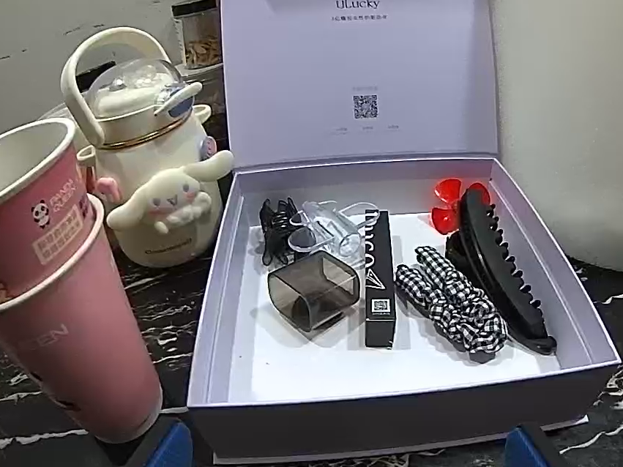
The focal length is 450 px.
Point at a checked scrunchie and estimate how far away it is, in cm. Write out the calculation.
Location: (449, 304)
Edge pixels: (434, 324), (472, 285)
Size in pixels = √((472 − 434)² + (324 − 285)²) = 54 px
Actual size ≈ 3.5 cm
Depth = focal length × actual size / size in pixels = 450 × 3.5 / 54 = 29.2 cm
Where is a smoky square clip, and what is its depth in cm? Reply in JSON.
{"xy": [314, 293], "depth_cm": 27.8}
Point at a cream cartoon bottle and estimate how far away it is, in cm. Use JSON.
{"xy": [156, 156], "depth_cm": 28.2}
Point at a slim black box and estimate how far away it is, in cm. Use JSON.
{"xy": [380, 280], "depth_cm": 29.5}
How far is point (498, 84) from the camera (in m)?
0.331
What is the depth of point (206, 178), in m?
0.302
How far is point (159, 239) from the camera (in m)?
0.316
